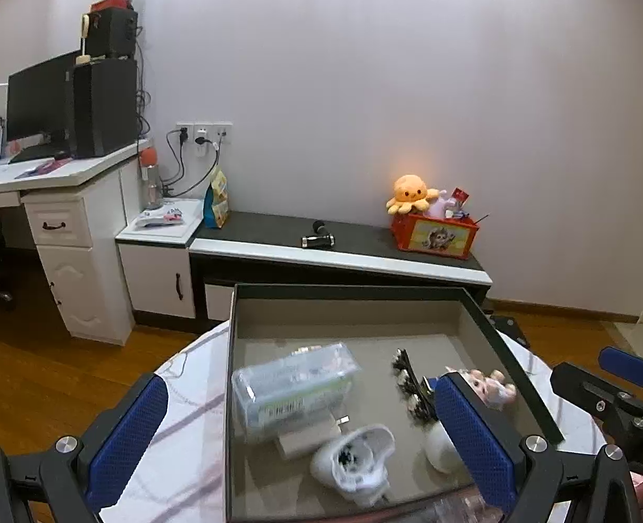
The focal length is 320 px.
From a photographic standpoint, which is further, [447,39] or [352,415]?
[447,39]

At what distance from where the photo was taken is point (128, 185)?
106.6cm

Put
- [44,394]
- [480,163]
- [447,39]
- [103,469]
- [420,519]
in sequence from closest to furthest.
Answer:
1. [103,469]
2. [420,519]
3. [44,394]
4. [447,39]
5. [480,163]

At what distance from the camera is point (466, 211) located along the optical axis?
1.425m

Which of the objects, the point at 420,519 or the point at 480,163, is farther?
the point at 480,163

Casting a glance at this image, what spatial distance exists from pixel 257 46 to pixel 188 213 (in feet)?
2.399

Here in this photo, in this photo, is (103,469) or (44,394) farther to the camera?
(44,394)

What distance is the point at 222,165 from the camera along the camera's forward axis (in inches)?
50.74

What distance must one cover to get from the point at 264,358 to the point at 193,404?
0.286 feet

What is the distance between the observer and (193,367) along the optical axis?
28.9 cm

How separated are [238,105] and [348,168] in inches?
20.72

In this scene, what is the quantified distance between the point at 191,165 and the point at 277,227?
1.528 ft

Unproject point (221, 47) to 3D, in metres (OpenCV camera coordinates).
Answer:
(-0.376, -0.859, 1.035)

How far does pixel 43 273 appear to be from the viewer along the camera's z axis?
1373 millimetres

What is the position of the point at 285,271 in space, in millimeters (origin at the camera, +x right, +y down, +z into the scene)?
(-127, 34, 1127)

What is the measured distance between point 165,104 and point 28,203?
690 mm

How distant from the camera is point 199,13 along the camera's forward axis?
0.946 metres

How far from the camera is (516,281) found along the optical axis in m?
1.628

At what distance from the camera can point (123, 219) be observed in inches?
41.89

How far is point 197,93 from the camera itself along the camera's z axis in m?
1.126

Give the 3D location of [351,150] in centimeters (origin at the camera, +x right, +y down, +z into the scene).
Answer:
(12.8, -45.8, 128.2)

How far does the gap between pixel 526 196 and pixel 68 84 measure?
2033 mm

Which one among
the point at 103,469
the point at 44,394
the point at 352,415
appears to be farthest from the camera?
the point at 44,394
